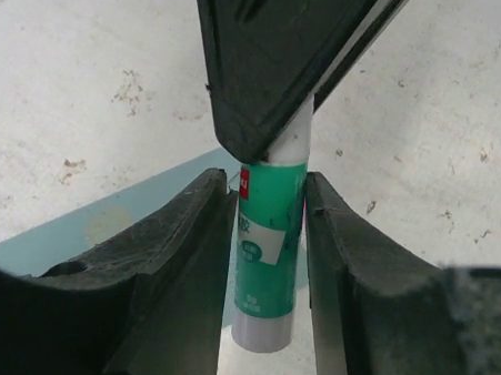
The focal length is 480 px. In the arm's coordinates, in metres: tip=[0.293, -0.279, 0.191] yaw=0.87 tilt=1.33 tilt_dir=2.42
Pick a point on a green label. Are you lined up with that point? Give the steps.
Green label: at (271, 184)
Going straight down, the gripper lands at: (264, 181)
Gap right in the image: about 0.002 m
Gap up in the image: about -0.007 m
Image right, in the arm's axes = (cos(yaw), sin(yaw)) = (cos(0.87), sin(0.87)) = (0.645, 0.764)
Image up, in the arm's axes = (-sin(yaw), cos(yaw)) = (-0.764, 0.645)
Move = gap right * image right + gap up * image up = 0.002 * (0.645, 0.764) + (-0.007) * (-0.764, 0.645) = (0.007, -0.003) m
New position = tip + move = (0.293, -0.279) + (0.007, -0.003) = (0.300, -0.282) m
Distance to move = sqrt(0.007^2 + (-0.003)^2) = 0.008 m
Lined up (within 0.02 m)? 0.008 < 0.02, so yes
